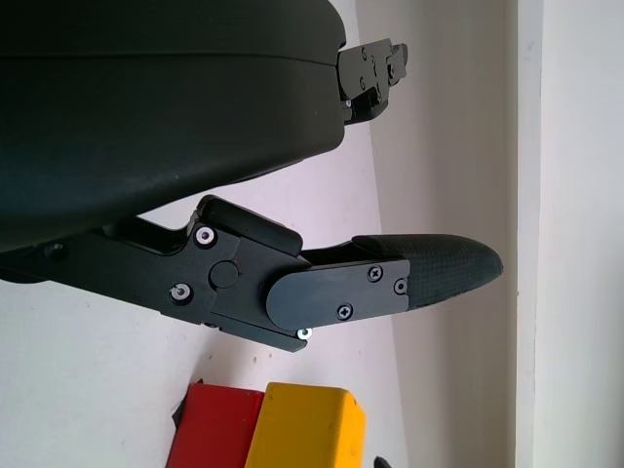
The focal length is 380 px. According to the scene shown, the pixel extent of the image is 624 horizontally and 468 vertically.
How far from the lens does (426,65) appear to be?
1.835 feet

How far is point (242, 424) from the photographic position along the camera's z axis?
0.21m

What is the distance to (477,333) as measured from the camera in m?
0.69

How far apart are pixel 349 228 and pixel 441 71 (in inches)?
10.85

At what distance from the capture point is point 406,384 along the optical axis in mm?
777

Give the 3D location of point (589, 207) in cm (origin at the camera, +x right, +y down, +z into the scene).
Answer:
(43.2, -3.6, 58.8)

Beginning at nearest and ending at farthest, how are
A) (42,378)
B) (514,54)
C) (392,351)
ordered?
(42,378) → (514,54) → (392,351)

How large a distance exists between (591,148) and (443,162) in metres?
0.21

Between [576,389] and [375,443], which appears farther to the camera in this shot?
[576,389]

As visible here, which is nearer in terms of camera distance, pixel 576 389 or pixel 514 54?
pixel 514 54

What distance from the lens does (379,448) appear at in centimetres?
56.5

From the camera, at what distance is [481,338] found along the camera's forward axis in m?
0.69

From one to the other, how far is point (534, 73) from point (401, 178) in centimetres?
23.3

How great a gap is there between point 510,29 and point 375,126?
0.22 meters

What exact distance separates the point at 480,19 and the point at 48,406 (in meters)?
0.61

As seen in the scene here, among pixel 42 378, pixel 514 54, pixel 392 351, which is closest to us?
pixel 42 378

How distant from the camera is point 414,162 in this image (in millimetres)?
615

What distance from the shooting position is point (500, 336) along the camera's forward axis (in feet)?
2.23

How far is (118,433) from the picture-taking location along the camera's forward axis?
178 millimetres

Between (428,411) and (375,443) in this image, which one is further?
(428,411)

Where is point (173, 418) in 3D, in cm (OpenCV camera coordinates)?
(-7.6, 10.3, 20.8)

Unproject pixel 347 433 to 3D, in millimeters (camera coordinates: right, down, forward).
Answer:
(20, 110, 207)

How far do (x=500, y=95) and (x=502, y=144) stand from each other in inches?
2.81
